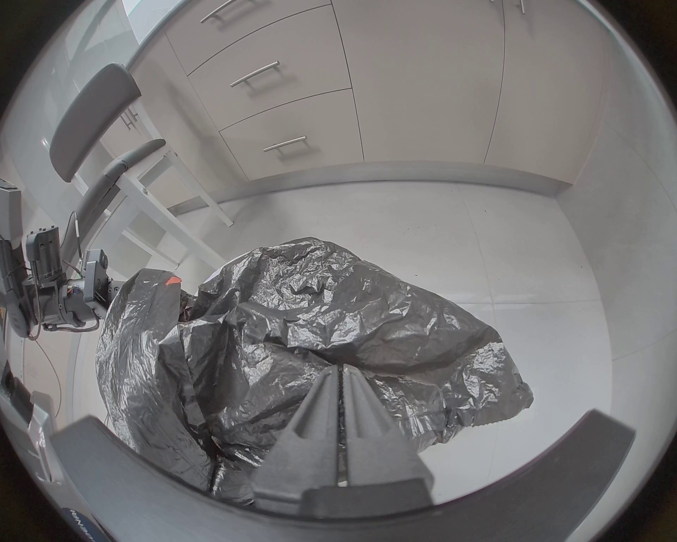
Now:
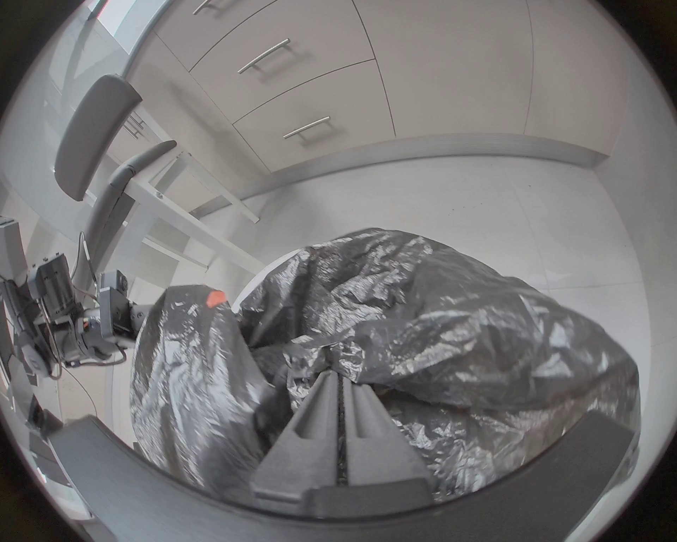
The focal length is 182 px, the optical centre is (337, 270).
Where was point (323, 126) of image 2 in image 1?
[300, 144]
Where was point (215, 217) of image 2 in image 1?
[191, 217]
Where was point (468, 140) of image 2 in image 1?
[431, 168]
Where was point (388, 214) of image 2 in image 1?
[349, 229]
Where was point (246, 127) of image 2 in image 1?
[231, 136]
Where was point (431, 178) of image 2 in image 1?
[393, 199]
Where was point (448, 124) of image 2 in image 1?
[412, 152]
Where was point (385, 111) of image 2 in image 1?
[355, 136]
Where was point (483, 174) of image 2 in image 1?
[441, 198]
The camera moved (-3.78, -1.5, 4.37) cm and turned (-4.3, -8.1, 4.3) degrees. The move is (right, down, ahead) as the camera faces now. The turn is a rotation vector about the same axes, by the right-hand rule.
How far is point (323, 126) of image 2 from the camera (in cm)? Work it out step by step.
Same point in image 1: (300, 144)
Lens distortion: too large to triangulate
Estimated depth: about 43.2 cm
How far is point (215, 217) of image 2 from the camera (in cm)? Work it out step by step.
Same point in image 1: (191, 217)
Lens distortion: too large to triangulate
Estimated depth: about 91.4 cm
